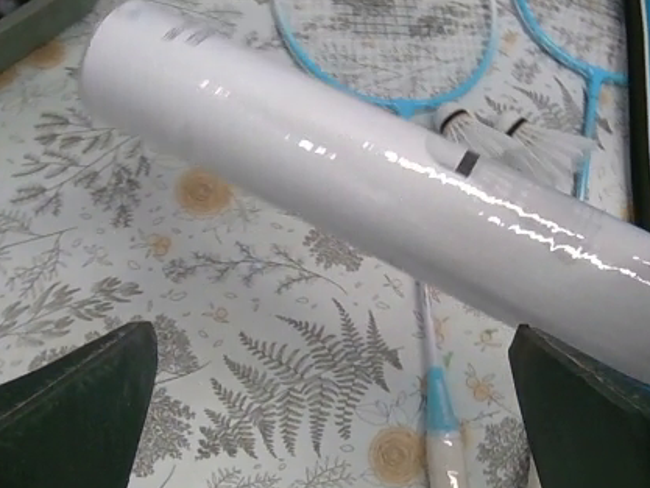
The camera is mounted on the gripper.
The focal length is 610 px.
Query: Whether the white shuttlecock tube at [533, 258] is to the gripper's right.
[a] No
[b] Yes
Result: b
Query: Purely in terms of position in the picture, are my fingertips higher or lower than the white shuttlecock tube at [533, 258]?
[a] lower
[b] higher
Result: a
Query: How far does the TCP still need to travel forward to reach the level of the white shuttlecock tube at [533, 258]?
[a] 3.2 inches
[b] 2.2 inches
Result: a
